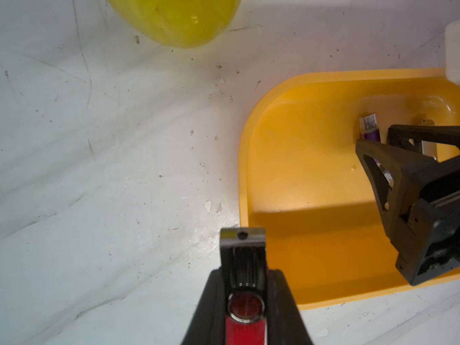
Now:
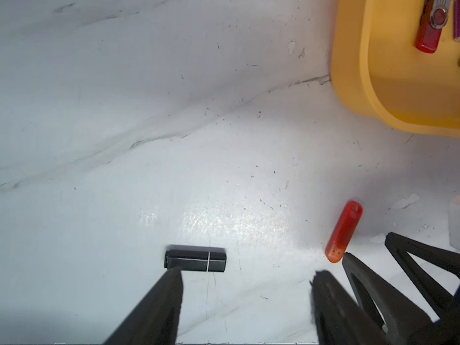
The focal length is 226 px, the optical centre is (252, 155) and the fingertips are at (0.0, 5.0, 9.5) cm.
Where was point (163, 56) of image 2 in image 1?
[87, 242]
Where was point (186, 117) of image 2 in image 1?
[121, 282]
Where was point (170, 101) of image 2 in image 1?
[102, 276]
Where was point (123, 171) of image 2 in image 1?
[74, 337]
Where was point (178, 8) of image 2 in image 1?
[92, 201]
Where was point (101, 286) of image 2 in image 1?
out of view
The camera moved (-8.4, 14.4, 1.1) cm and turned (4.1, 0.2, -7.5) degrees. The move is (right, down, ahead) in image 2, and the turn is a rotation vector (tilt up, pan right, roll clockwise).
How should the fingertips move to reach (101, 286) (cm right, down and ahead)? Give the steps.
In image 1: out of view, so can't triangulate
Depth by eye ≈ 20.9 cm
Right of the camera ≈ -14.1 cm
Down from the camera ≈ 11.4 cm
Offset = (right, down, depth) - fingertips = (-14.1, 11.4, 20.9) - (0.0, 5.0, 9.5) = (-14.1, 6.4, 11.4) cm
Would closing now pinch that exact spot? no
